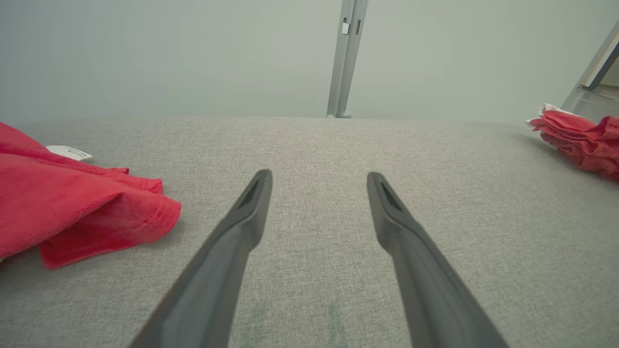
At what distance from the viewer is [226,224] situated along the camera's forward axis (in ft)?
0.24

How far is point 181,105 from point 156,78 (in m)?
0.08

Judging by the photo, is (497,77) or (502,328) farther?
(497,77)

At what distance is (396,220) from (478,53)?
0.87m

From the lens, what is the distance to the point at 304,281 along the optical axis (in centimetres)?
16.1

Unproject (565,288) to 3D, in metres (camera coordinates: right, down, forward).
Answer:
(0.206, 0.099, 0.175)

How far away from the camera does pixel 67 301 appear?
0.13 metres

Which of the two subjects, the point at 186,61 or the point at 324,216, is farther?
the point at 186,61

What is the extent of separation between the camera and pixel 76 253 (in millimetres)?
151

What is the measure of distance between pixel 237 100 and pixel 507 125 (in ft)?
2.09

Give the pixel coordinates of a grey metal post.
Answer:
[345,58]

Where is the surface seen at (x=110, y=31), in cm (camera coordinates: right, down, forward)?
(-43.7, -29.7, 49.5)

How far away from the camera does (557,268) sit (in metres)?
0.19

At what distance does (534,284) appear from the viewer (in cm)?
17.5

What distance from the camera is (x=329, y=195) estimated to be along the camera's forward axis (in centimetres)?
22.9

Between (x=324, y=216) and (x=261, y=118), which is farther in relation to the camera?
(x=261, y=118)

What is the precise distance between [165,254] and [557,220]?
371 mm

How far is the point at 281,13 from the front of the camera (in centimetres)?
54.2
